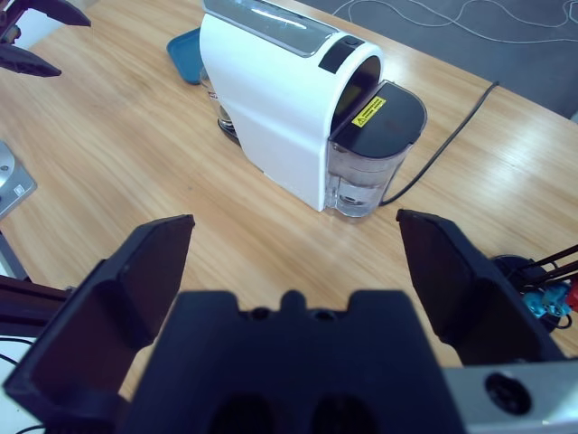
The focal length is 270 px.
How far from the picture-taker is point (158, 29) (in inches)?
25.53

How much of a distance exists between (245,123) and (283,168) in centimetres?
8.0

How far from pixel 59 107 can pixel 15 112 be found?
120mm

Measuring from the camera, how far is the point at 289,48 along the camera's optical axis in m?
0.255

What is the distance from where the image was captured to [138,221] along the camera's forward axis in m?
0.445

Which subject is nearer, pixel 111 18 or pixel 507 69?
pixel 111 18

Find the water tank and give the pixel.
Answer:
[370, 149]

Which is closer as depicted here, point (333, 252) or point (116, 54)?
point (333, 252)

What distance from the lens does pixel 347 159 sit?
277mm

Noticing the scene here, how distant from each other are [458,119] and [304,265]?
38.1cm

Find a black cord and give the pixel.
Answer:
(449,137)

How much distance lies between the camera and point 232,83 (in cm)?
31.6

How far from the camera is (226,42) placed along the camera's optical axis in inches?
11.23

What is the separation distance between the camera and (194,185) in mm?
464

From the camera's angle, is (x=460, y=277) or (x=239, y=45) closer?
(x=460, y=277)

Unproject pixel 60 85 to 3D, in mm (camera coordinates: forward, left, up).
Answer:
(600, 541, 331)

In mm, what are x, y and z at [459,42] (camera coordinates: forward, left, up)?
(1645, -1019, 1169)

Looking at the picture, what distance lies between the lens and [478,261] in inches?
3.04

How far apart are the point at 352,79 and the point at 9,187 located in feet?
2.066
